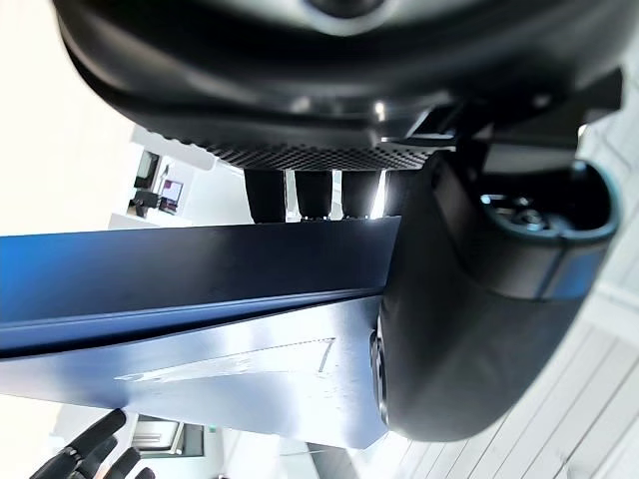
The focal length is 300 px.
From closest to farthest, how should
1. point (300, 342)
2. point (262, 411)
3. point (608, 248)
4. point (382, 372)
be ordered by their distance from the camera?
1. point (608, 248)
2. point (382, 372)
3. point (300, 342)
4. point (262, 411)

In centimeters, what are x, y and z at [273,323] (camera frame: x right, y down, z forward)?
(-1.7, 2.0, 8.4)

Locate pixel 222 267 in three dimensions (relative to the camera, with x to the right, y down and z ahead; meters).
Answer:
(-0.030, 0.004, 0.080)

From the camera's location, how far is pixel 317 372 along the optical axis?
11.7 centimetres

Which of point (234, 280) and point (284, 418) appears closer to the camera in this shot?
point (234, 280)

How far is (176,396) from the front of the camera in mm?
136

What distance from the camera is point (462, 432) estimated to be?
70 millimetres

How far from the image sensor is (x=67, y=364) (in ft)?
0.308

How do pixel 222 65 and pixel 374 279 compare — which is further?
pixel 374 279

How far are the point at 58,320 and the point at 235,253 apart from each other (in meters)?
0.046

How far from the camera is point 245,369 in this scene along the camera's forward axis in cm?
11.3

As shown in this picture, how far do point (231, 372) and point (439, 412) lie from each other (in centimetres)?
8.1

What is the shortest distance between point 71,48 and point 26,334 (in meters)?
0.074

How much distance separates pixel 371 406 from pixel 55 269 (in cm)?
13.9

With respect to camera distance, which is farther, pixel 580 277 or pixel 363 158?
pixel 363 158

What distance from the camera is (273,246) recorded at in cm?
8.4

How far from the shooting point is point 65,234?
8.1 cm

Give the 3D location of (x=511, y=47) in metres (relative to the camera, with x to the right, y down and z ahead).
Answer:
(0.026, -0.030, 0.044)

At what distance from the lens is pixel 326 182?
119mm

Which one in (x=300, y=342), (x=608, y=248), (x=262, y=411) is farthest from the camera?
(x=262, y=411)

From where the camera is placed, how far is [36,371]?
95 millimetres

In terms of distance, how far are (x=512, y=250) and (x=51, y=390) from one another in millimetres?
163
